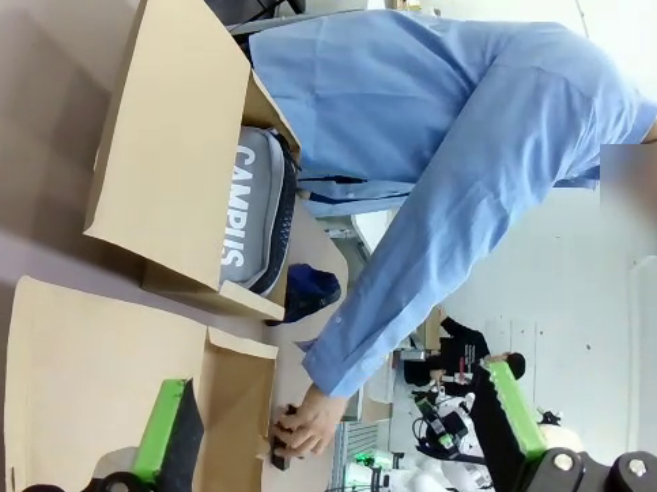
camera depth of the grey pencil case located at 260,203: 0.573 meters
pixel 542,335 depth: 3.696 meters
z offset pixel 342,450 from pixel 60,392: 1.709 meters
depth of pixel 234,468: 0.552 meters
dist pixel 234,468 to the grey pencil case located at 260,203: 0.324 meters
